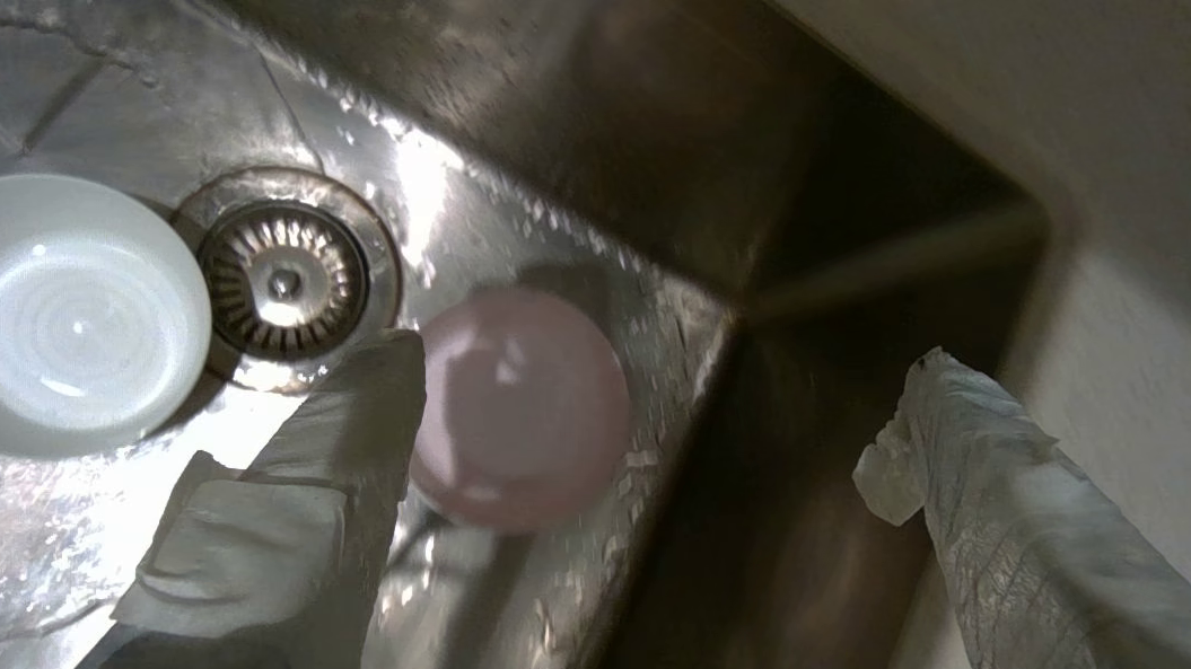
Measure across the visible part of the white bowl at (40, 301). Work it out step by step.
Actual span ≈ 13.0 cm
Edge pixels: (40, 175), (40, 456)
Span in the image = 456 − 175 = 281 px
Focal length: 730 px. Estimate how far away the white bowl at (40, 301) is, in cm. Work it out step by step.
Depth = focal length × actual span ÷ span in the image = 730 × 13.0 ÷ 281 = 33.8 cm
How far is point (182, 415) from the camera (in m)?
0.363
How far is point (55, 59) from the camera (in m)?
0.351
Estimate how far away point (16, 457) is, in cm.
33.3
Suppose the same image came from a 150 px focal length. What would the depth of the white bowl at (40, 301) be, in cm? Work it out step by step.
Depth = focal length × actual span ÷ span in the image = 150 × 13.0 ÷ 281 = 6.9 cm
